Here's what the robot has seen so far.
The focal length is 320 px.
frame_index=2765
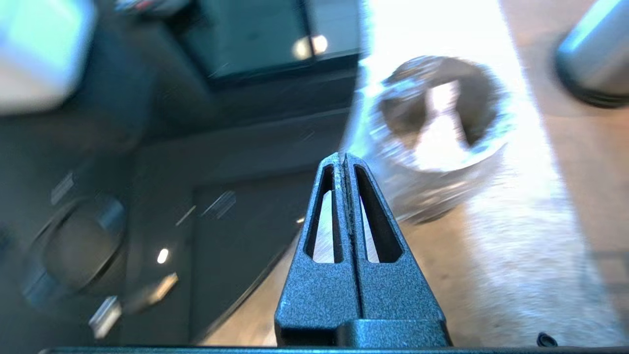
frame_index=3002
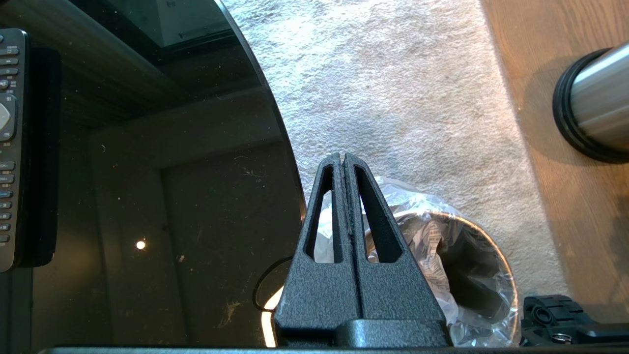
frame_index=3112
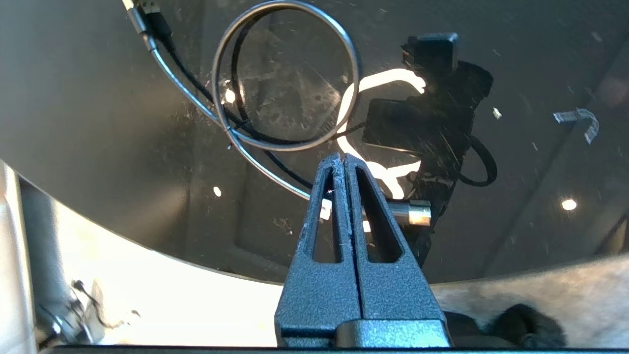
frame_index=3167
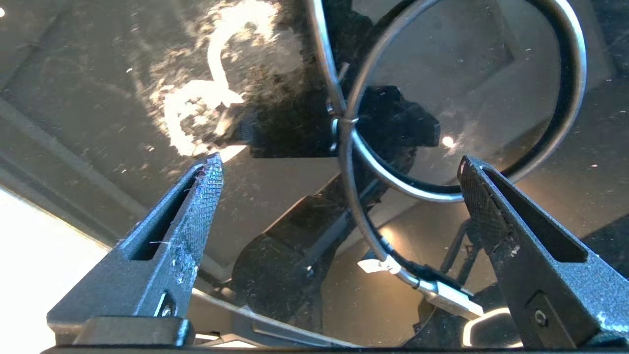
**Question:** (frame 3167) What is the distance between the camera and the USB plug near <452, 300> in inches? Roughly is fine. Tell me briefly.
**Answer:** Around 7 inches.

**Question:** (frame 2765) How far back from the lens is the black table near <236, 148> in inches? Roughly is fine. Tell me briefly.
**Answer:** About 15 inches from the camera.

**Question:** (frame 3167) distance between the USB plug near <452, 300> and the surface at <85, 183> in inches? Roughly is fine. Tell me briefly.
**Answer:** Around 8 inches, point to point.

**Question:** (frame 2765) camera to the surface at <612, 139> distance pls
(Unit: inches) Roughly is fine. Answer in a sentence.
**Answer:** The camera is 39 inches from the surface at <612, 139>.

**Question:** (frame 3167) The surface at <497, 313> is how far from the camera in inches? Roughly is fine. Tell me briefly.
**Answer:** Maybe 8 inches.

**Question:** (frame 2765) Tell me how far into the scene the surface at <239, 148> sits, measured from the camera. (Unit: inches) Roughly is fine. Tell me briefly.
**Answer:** 15 inches from the camera.

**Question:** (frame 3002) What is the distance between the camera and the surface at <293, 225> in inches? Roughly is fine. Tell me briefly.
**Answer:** Around 10 inches.

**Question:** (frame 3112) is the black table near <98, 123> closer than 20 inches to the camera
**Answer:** Yes

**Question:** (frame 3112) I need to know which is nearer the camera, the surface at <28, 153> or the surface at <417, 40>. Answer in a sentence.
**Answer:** The surface at <417, 40> is the nearer one.

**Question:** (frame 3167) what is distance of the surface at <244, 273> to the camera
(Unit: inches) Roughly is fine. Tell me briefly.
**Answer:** About 7 inches.

